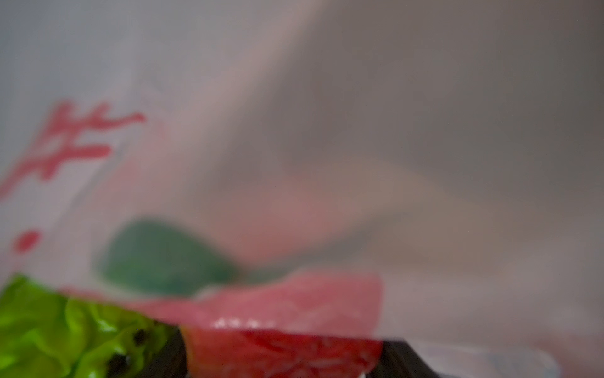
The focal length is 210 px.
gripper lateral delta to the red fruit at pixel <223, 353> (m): left 0.021
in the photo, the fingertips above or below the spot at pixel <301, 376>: above
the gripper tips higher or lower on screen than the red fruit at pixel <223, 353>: higher
